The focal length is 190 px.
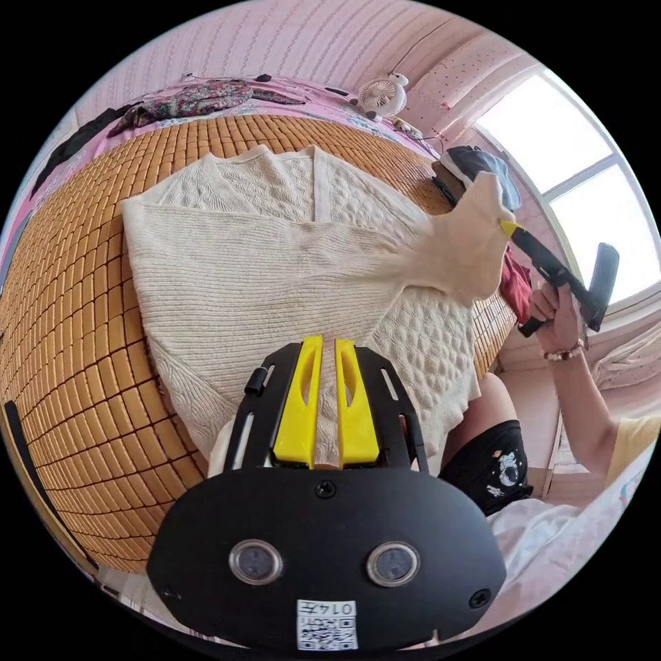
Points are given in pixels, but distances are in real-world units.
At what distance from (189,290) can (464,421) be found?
47.7 cm

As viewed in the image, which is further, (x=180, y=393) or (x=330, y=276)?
(x=330, y=276)

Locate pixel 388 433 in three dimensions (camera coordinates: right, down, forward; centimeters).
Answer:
(2.1, 3.6, 6.7)

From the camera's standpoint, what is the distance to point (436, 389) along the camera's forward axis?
0.231 meters

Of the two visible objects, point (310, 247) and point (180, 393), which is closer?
point (180, 393)

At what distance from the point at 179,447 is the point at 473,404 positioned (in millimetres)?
466

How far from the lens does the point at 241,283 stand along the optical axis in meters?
0.165

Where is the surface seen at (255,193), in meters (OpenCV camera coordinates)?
(-0.099, -0.184, 0.197)

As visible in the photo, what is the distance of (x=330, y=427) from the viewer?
0.164 m

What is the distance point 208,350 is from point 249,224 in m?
0.142

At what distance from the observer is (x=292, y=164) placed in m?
0.233

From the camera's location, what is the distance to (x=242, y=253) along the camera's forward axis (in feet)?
0.565

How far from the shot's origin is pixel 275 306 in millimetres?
174

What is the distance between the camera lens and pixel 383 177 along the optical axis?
0.334m

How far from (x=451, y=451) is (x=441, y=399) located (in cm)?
18.3

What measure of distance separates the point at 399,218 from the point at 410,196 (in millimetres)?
142

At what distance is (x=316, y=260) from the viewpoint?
0.205 metres

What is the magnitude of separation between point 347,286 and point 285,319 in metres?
0.080

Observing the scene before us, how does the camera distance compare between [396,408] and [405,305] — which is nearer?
[396,408]

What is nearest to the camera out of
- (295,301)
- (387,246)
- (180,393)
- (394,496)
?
(394,496)

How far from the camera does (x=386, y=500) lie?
4.2 cm

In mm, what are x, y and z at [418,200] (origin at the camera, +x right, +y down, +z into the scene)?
(207, -324, 369)

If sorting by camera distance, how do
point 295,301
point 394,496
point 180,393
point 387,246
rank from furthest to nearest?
1. point 387,246
2. point 295,301
3. point 180,393
4. point 394,496
